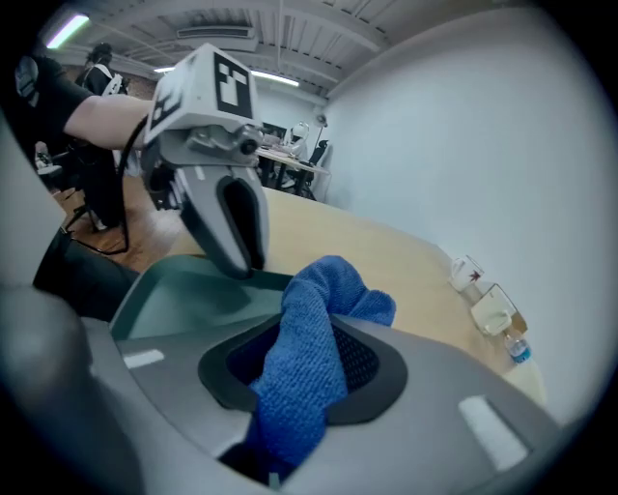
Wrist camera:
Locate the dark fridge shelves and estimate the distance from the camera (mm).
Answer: I don't see any dark fridge shelves in this image.
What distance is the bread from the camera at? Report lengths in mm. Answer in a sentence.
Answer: I can't tell, because I don't see any bread.
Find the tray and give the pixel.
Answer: (183,289)
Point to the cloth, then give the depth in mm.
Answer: (310,358), 66 mm
